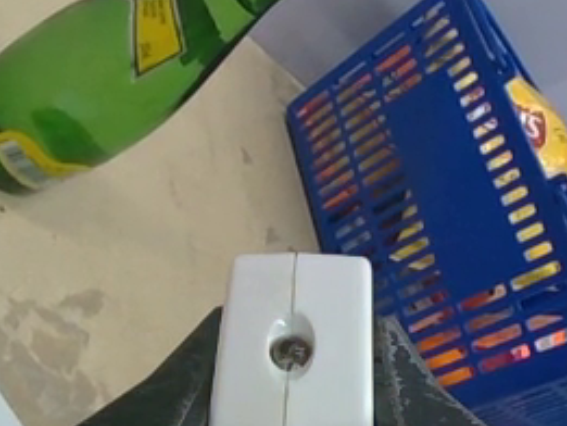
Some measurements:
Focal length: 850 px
viewer distance to point x=322, y=153 - 0.75 metres.
point x=546, y=305 distance from viewpoint - 0.57 metres.
depth offset point x=398, y=168 relative to point x=142, y=237 - 0.20 metres.
point x=300, y=138 vs point x=170, y=303 closest - Point x=170, y=303.
estimated depth of point x=526, y=190 - 0.61 metres.
point x=322, y=153 / point x=526, y=190 distance - 0.21 metres.
